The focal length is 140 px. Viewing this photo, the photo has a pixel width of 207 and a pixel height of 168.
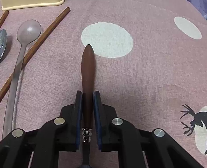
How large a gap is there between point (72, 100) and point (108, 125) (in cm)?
6.0

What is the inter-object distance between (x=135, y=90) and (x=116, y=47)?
62mm

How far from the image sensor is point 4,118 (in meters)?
0.11

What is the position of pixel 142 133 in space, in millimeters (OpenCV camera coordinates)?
(24, 31, 79)

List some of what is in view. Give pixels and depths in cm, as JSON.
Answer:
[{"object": "wooden-handled spoon", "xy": [89, 69], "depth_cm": 14.5}]

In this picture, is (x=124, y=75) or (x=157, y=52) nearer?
(x=124, y=75)

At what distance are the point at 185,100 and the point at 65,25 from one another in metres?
0.19

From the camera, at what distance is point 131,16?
0.21 meters

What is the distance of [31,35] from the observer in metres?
0.15

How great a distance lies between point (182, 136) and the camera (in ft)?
0.41

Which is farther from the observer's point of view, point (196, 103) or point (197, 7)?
point (197, 7)

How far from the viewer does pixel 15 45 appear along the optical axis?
0.494 ft

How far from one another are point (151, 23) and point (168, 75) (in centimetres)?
10.6

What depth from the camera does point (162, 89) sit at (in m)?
0.15

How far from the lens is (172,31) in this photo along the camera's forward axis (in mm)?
208

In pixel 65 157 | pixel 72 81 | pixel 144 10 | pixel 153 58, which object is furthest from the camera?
pixel 144 10

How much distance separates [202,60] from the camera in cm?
18.5

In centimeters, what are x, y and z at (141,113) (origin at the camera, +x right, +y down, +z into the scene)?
(3.9, 3.1, 13.3)
